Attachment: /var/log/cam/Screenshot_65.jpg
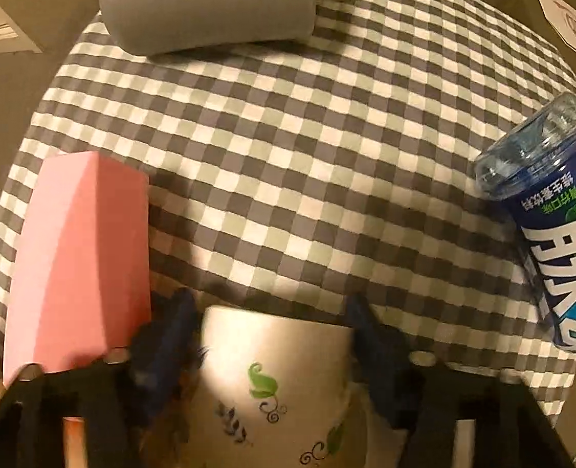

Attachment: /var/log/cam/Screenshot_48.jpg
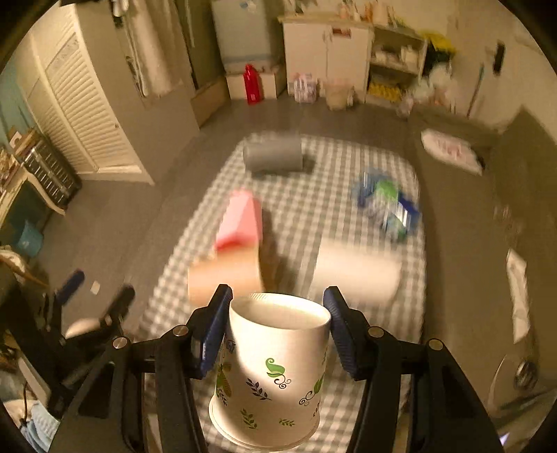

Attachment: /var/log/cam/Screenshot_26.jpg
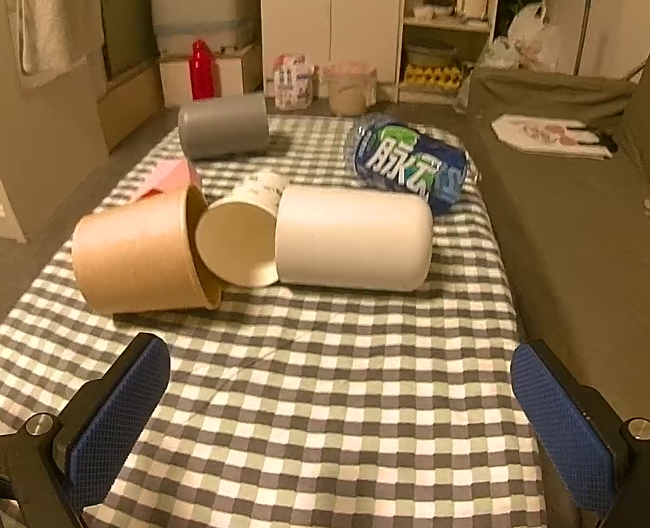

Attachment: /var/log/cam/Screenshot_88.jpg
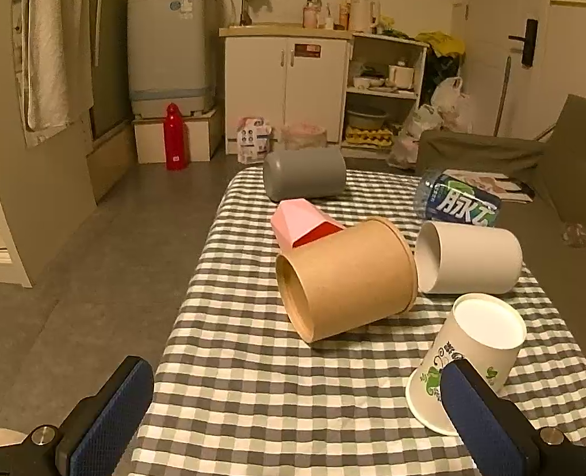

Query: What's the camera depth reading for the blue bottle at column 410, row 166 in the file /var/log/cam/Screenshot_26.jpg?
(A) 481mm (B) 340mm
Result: B
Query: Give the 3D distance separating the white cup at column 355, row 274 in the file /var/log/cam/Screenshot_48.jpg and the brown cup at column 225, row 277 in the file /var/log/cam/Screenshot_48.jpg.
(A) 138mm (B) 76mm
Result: A
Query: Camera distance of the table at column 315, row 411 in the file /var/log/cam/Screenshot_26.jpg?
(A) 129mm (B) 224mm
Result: B
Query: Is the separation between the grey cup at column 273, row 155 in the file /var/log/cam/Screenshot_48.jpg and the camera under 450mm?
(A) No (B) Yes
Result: B
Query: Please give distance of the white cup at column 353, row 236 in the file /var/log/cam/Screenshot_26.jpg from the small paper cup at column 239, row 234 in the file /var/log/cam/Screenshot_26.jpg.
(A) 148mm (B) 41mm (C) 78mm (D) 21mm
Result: C
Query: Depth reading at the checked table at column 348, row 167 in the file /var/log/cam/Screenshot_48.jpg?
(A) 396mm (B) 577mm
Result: A
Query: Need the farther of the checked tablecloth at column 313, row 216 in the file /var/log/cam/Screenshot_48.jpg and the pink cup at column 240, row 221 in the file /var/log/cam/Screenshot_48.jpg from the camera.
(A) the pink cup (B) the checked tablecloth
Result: B
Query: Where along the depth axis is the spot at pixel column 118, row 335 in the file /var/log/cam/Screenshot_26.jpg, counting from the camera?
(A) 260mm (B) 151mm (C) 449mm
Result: A
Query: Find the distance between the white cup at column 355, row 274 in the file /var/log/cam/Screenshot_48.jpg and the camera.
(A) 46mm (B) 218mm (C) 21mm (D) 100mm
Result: B
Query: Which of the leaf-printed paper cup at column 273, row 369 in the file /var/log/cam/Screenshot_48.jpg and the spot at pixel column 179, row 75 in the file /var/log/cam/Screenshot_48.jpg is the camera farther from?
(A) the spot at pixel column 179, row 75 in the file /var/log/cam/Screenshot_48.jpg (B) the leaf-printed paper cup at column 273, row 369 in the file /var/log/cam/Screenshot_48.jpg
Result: A
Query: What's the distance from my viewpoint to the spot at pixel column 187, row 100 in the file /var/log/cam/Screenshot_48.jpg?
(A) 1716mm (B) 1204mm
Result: B
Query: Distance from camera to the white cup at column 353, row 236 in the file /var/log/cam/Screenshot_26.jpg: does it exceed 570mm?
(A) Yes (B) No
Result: B
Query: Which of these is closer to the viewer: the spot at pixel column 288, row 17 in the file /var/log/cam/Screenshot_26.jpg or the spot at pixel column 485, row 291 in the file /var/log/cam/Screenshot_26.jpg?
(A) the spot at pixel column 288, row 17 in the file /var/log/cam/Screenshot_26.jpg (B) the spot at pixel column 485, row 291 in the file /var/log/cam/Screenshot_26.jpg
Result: B
